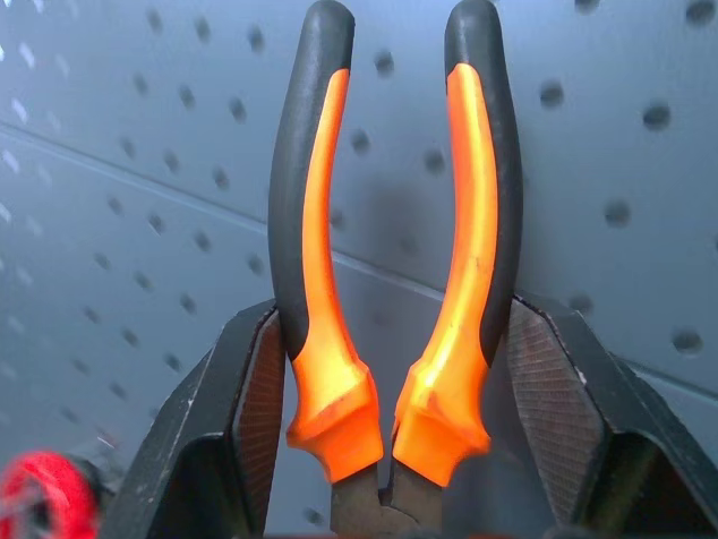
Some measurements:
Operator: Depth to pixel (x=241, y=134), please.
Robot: Around 15.5 centimeters.
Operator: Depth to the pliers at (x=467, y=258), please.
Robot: Around 8.6 centimeters.
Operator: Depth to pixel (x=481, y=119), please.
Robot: Around 8.5 centimeters.
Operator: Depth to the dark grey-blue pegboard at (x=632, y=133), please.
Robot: Around 11.5 centimeters.
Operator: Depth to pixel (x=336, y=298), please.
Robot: Around 8.7 centimeters.
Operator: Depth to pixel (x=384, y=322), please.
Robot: Around 14.3 centimeters.
